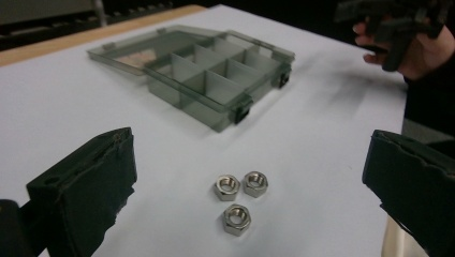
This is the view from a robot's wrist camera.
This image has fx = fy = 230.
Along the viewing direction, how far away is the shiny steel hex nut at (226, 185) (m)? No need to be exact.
0.22 m from the camera.
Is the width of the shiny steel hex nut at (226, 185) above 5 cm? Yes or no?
No
